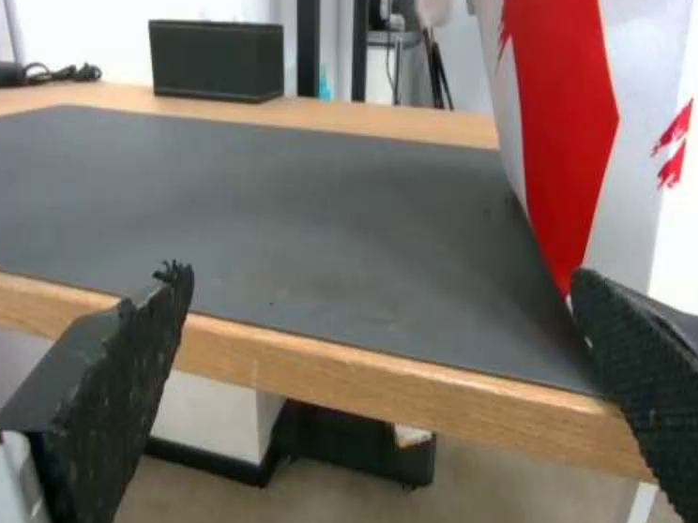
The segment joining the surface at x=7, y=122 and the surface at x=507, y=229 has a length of 25.0 inches.
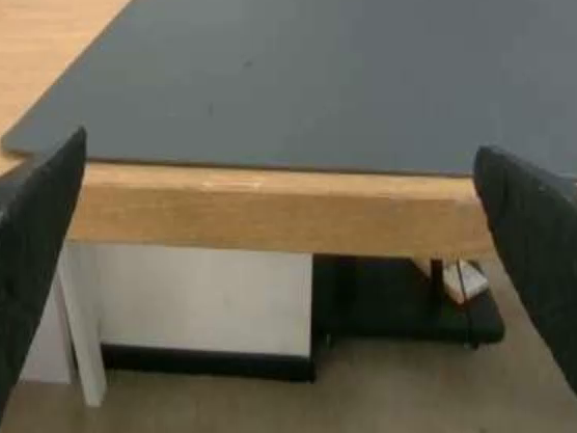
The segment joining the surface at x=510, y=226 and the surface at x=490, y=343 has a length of 47.0 inches.
